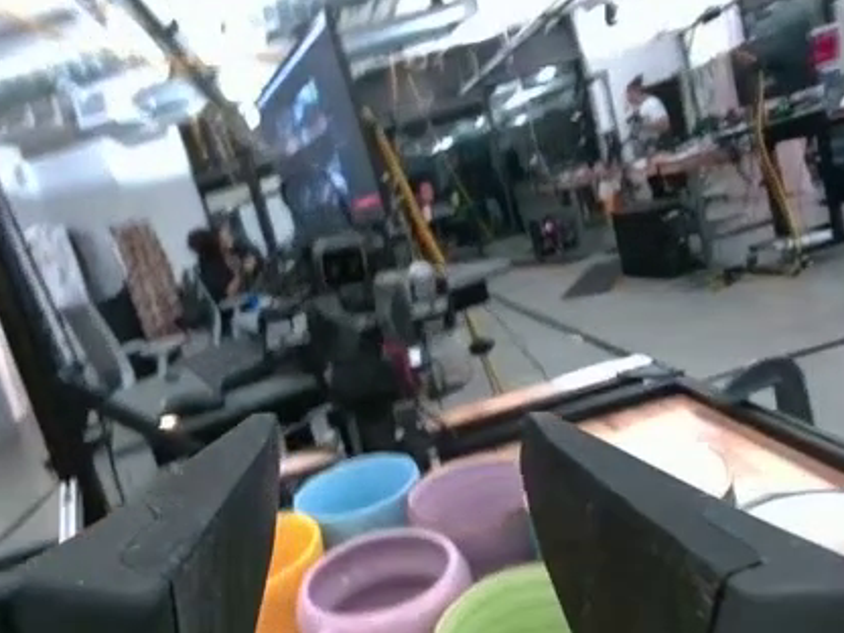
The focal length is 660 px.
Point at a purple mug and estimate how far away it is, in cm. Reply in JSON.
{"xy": [384, 583], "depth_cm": 35.6}
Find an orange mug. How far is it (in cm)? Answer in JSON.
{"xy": [299, 544], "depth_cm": 42.6}
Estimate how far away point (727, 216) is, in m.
5.026
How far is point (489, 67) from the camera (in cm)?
512.4
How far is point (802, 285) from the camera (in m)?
4.004
